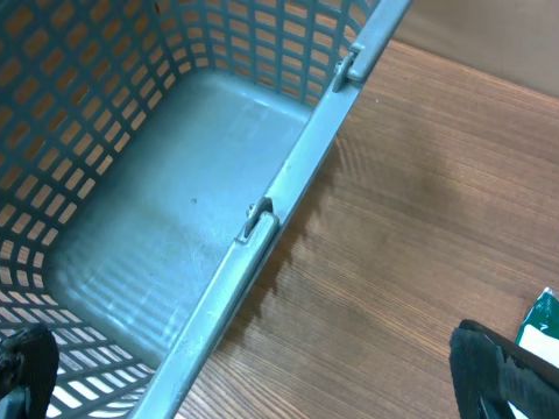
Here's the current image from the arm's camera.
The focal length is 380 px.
I want to know how far the point at x=488, y=143 is from the camera. Use mm. No need to be exact. Leave out the unit.

506

For this image, is the camera closer to the point at x=450, y=22 or not, when compared with the point at x=165, y=320? Return a boolean.

false

Let me know the depth of the point at x=249, y=339. Use mm. No need to be exact. Leave out the unit.

426

Could you check which is nearer to the camera, the point at x=405, y=318 or the point at x=163, y=99?

point at x=405, y=318

Next, the distance between the point at x=165, y=320 and the point at x=218, y=91. Use mm. No need to be exact. Leave out the unit.

305

What distance is the point at x=218, y=91 from the camera at, in mm? No need to be exact. Leave out the unit.

513

